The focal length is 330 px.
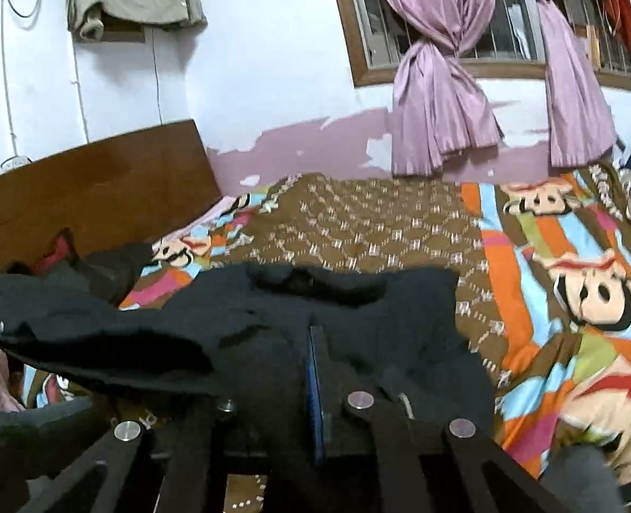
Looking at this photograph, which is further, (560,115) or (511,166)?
(511,166)

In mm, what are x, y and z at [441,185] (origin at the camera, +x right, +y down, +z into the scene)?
(486, -271, 1187)

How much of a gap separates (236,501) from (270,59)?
163.9 centimetres

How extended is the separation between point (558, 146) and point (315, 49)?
1.173 metres

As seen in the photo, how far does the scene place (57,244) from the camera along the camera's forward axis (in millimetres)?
835

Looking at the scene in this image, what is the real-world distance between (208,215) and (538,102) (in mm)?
1643

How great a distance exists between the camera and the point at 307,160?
1.567 metres

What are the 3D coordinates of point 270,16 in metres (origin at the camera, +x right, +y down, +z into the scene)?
(-0.193, -1.145, 1.264)

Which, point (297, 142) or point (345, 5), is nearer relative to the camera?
point (345, 5)

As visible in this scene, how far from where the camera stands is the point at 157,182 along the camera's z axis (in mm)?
1314

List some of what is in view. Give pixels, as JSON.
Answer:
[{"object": "patterned bedspread", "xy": [593, 308]}]

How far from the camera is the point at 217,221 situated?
54.19 inches

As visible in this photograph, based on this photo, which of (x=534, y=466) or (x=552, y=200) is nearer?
(x=534, y=466)

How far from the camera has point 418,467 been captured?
0.182 feet

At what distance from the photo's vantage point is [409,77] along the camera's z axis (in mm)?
1200

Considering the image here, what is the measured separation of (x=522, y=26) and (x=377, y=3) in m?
0.696

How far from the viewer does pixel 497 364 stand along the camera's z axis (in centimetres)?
38.8

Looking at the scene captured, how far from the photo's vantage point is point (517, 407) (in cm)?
31.4
